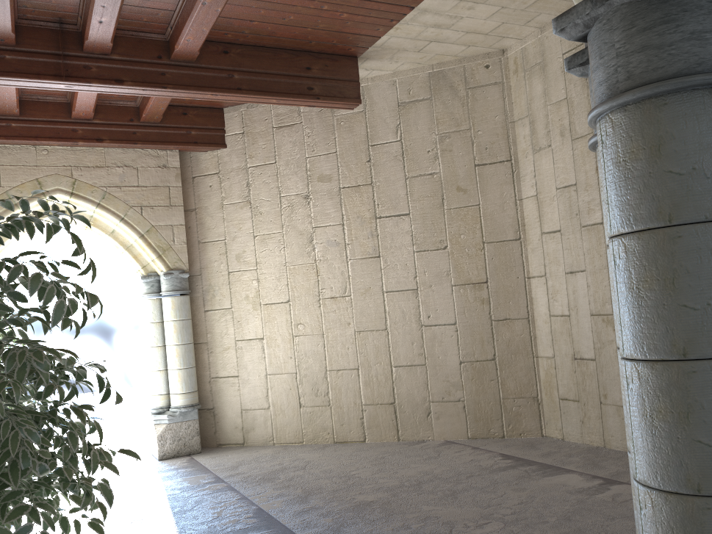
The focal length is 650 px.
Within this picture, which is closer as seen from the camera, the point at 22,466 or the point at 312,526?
the point at 22,466

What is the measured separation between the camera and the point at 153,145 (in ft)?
20.3

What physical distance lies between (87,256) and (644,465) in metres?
7.50

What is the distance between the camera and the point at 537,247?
5.44 meters

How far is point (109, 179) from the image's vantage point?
6.10 metres

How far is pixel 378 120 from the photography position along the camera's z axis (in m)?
6.01

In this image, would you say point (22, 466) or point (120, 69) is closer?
point (22, 466)

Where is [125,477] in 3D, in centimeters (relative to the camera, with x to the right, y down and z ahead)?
(-193, 177, 541)

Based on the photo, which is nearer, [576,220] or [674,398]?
[674,398]

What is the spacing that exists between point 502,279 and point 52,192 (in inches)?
159

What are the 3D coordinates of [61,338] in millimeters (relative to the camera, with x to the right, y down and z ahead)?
(-3374, 818, 7466)

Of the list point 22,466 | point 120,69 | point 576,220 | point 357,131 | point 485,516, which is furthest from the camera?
point 357,131

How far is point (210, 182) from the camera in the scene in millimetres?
6536

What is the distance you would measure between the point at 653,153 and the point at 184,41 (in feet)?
13.2

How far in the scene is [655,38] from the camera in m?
1.14

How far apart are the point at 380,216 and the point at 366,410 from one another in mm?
1791

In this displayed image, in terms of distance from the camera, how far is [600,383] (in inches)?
192

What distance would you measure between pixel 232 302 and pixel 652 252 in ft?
18.2

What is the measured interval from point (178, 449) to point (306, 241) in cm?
230

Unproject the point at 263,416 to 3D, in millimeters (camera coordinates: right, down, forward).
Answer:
(-896, 1444, 6257)

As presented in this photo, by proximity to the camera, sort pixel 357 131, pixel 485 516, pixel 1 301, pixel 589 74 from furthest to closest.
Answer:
pixel 357 131, pixel 485 516, pixel 1 301, pixel 589 74

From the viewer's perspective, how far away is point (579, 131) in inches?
196

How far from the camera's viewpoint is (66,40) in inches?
178
